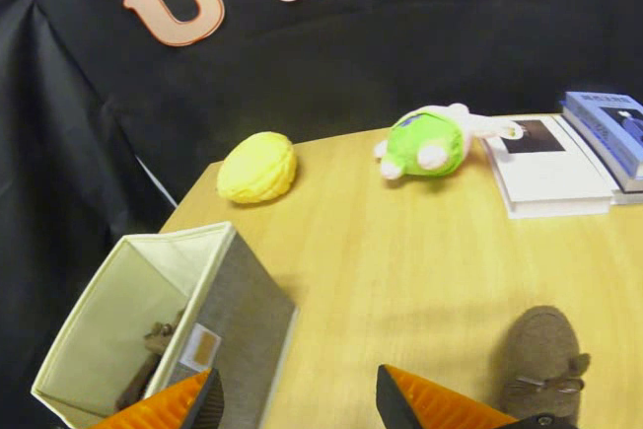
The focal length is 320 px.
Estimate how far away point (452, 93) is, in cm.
59.8
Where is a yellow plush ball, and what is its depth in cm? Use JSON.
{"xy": [256, 166], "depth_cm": 56.9}
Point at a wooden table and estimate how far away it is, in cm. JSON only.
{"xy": [416, 266], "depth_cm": 38.8}
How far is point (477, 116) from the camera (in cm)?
39.3
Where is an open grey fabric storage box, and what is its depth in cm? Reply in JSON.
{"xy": [238, 316], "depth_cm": 29.8}
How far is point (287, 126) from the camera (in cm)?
84.0
